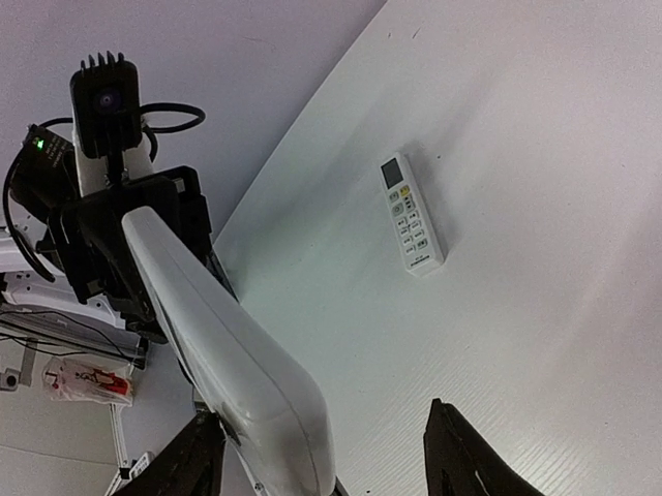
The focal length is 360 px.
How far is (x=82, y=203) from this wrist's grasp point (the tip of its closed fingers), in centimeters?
17.6

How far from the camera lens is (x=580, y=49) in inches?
11.06

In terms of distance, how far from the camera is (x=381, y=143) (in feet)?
1.483

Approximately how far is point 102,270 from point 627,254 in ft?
1.220

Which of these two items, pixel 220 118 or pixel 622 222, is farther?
pixel 220 118

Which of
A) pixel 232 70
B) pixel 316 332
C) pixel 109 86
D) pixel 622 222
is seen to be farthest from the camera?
pixel 232 70

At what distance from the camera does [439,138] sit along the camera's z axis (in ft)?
1.268

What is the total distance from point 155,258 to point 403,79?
1.546 ft

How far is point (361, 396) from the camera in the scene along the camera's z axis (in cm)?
34.1

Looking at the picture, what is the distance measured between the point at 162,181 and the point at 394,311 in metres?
0.253

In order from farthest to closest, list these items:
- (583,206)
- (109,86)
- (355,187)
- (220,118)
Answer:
(220,118)
(355,187)
(583,206)
(109,86)

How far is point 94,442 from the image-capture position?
1233mm

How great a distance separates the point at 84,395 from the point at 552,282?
0.857m

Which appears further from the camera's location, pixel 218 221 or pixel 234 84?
pixel 218 221

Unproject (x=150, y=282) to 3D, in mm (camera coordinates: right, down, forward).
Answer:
(-55, 11, 103)

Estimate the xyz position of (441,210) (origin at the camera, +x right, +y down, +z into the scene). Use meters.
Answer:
(0.122, -0.040, 0.354)

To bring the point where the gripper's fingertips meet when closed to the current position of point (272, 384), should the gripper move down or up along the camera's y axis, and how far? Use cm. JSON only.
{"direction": "up", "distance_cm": 2.8}

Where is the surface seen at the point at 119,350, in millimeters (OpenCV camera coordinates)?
(-459, 229, 688)

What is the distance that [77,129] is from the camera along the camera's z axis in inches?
5.90

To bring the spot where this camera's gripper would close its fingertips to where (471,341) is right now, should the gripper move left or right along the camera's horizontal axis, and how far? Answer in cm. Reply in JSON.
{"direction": "right", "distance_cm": 12.9}

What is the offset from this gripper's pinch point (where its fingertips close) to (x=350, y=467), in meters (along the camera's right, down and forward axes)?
(0.028, 0.171, 0.222)

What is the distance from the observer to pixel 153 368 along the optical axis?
67.2 cm

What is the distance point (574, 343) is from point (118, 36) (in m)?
0.683

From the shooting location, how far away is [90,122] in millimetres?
148

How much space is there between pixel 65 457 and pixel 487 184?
6.144 feet

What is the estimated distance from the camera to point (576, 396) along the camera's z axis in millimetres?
205

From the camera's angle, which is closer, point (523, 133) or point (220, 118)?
point (523, 133)
